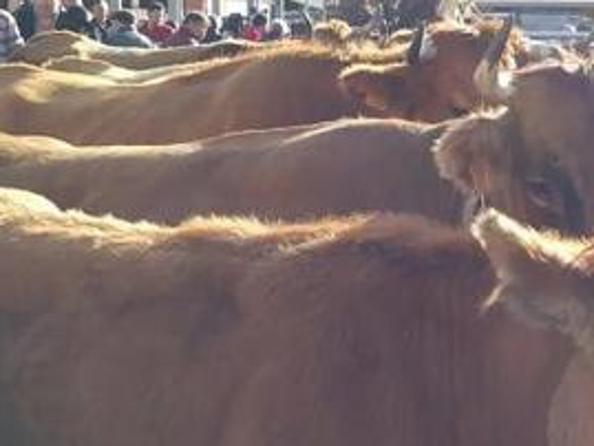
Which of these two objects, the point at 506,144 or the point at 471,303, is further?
the point at 506,144

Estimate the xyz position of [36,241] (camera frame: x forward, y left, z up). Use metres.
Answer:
(3.74, 0.66, -0.05)

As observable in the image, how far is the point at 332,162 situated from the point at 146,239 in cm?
179

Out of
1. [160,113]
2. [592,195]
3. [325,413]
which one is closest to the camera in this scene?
[325,413]

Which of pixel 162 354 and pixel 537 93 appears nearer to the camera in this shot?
pixel 162 354

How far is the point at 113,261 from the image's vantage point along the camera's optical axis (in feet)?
11.8

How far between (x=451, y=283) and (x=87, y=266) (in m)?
0.93

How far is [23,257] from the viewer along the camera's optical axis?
3701 mm

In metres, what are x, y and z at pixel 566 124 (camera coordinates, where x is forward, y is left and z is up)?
(5.07, -0.96, 0.35)

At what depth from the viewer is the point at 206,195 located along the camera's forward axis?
5351 millimetres

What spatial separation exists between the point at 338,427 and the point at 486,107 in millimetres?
3126

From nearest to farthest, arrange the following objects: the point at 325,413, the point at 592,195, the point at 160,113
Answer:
the point at 325,413 < the point at 592,195 < the point at 160,113

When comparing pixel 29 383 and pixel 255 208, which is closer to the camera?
pixel 29 383

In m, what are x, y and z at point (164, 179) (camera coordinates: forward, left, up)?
(5.40, 0.49, 0.16)

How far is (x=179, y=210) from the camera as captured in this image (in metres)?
5.29

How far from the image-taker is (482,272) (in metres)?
3.29

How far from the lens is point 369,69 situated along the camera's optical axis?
6.70m

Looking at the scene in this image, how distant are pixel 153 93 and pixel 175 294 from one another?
4086mm

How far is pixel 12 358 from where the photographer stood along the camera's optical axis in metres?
3.57

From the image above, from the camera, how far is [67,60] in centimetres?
1017

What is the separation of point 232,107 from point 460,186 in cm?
222

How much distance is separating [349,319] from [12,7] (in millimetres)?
14868

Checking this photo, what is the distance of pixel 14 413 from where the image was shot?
3.54 m
